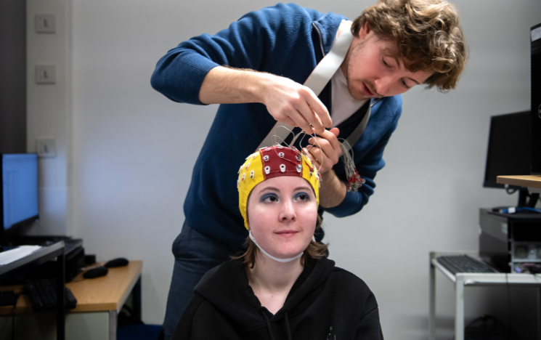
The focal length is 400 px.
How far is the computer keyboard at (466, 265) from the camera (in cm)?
206.4
